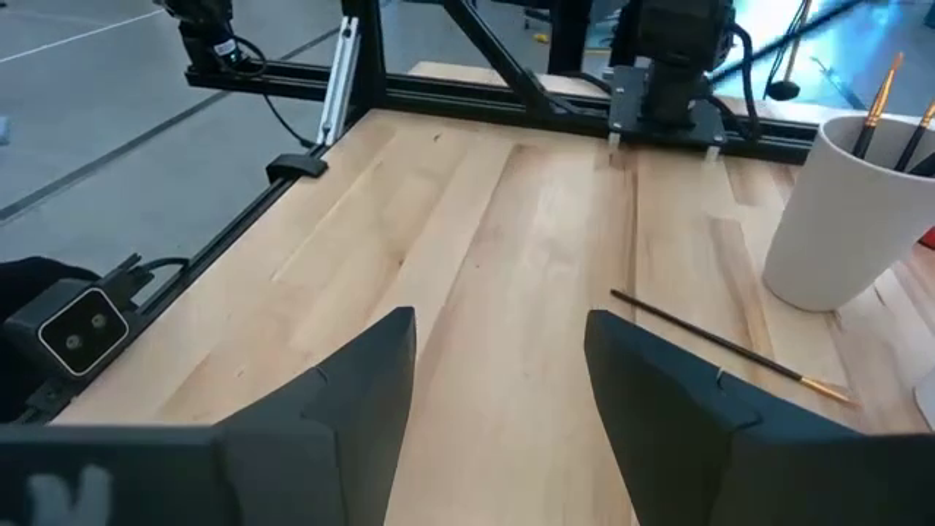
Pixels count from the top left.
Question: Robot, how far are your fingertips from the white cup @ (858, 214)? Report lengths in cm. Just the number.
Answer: 29.9

